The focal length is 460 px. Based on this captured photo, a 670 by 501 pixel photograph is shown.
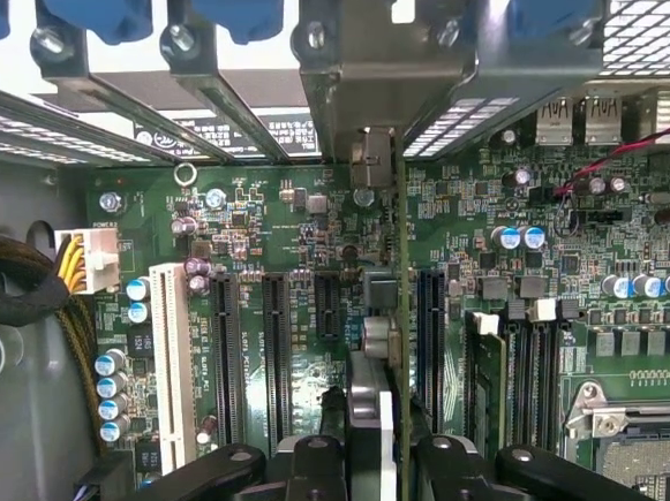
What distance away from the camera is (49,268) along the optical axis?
15.1 centimetres

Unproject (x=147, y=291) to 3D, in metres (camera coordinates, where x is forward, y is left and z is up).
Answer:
(0.177, 0.073, -0.016)

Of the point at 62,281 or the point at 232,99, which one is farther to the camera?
the point at 62,281

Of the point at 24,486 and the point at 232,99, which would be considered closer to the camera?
the point at 232,99

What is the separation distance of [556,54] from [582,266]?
5.30 inches

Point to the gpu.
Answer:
(401, 328)

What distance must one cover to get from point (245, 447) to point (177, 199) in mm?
110

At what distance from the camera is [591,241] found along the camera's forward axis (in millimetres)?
180

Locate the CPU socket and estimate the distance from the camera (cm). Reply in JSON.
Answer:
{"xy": [645, 419], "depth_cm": 18.0}

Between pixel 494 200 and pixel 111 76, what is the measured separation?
0.14 m

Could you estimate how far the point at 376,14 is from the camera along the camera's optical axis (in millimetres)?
70

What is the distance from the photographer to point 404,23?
0.07 meters

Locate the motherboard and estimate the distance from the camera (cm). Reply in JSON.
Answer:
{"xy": [277, 224], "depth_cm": 18.1}

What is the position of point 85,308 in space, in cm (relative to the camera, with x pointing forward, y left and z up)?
(17.7, 9.7, -2.2)

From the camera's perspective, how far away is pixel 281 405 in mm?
184

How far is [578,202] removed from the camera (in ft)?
0.58

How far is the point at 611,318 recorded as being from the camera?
0.18 metres

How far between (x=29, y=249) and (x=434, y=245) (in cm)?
14.3

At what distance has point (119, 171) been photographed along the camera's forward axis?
179 millimetres

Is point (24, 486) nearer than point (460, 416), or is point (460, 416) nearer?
point (24, 486)
